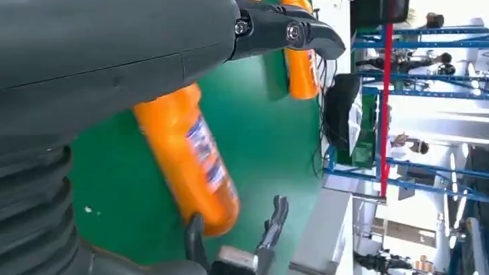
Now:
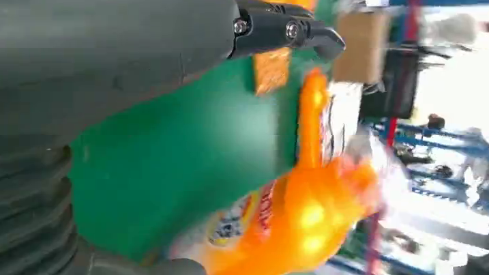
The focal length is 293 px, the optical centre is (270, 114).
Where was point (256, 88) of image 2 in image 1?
hidden
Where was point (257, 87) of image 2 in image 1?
hidden
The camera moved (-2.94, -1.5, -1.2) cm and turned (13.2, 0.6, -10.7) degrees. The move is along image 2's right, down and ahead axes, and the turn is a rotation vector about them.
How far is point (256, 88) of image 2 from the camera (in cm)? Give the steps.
In image 1: hidden, so can't triangulate
Depth by eye ≈ 52.2 cm
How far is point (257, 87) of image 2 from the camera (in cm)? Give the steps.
In image 1: hidden, so can't triangulate
Depth by eye ≈ 52.2 cm
